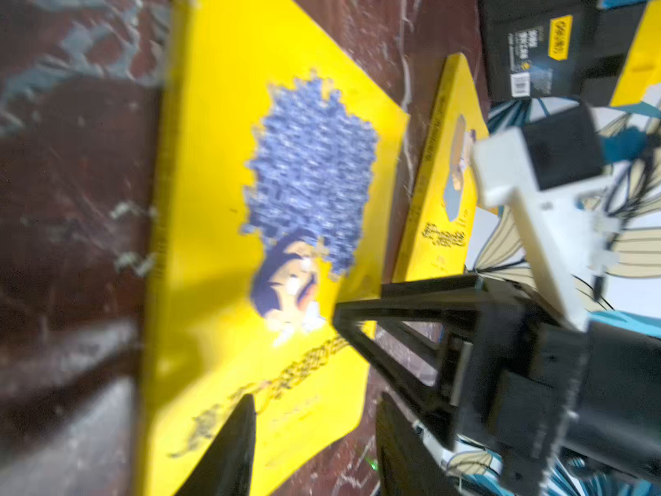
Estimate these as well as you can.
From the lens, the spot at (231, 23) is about 9.5 cm away.
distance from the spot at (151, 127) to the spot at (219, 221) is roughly 3.5 cm
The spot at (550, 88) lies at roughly 37.4 cm from the camera.
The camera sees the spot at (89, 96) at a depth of 7.2 cm.
